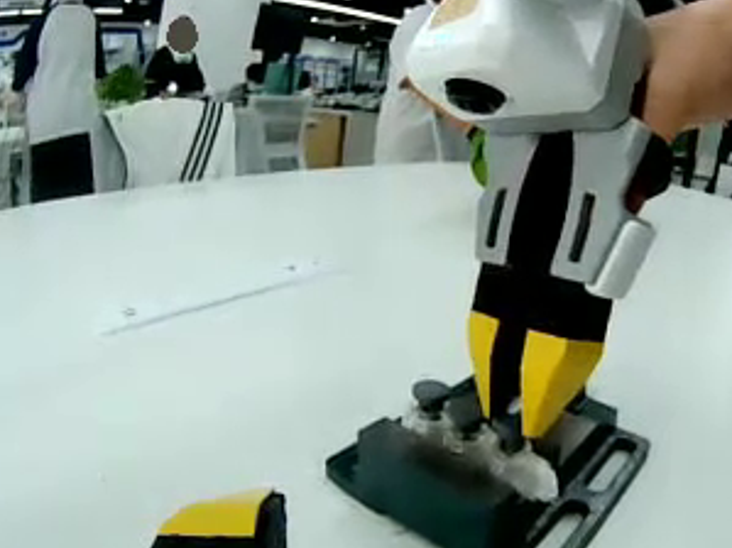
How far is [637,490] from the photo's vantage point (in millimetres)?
247

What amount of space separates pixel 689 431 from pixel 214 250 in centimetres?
57.1

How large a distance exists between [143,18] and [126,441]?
7045mm

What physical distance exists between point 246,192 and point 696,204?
50.57 inches

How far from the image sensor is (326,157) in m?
5.223

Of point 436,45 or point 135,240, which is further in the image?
point 135,240

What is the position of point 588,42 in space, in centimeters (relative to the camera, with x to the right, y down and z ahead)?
(6.9, -7.9, 14.9)

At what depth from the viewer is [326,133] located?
517.7 cm

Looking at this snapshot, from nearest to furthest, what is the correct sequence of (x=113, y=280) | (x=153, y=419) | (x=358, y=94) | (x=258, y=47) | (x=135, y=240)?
(x=153, y=419) < (x=113, y=280) < (x=135, y=240) < (x=258, y=47) < (x=358, y=94)

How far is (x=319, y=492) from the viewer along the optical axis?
0.262 metres

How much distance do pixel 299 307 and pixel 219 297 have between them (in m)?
0.088

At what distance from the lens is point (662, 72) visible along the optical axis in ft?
0.546

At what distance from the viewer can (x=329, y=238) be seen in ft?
2.378

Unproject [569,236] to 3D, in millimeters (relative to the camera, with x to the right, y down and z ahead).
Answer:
(76, -15, 184)

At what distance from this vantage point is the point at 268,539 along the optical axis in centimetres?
9.4

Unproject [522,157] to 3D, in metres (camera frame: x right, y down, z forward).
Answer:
(0.065, -0.050, 0.210)

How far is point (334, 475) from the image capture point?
0.883 ft

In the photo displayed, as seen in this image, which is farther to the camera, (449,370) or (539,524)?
(449,370)

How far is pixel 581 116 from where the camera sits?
0.548 feet

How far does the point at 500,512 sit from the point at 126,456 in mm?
222

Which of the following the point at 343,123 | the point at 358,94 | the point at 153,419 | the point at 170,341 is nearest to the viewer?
the point at 153,419

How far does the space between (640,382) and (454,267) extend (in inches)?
11.97

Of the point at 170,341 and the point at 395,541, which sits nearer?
the point at 395,541
